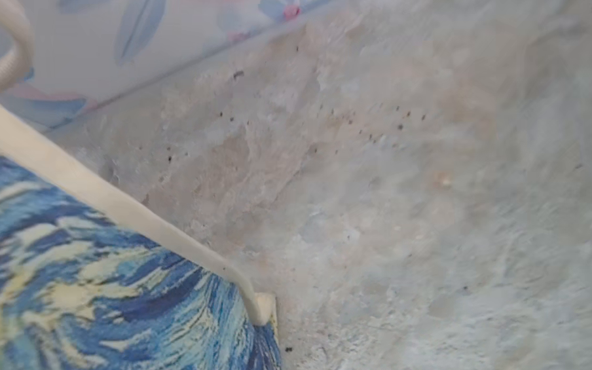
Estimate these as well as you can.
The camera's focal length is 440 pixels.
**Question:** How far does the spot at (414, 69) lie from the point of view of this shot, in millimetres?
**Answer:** 352 mm

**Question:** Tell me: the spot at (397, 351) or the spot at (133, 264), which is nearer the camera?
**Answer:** the spot at (133, 264)

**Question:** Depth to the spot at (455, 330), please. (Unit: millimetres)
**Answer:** 276 mm

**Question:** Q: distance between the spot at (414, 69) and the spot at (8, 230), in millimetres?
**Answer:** 304 mm

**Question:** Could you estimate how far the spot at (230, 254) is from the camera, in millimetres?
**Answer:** 311 mm

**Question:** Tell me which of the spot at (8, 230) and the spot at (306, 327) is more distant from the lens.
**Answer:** the spot at (306, 327)

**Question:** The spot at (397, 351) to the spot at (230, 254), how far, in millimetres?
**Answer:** 117 mm

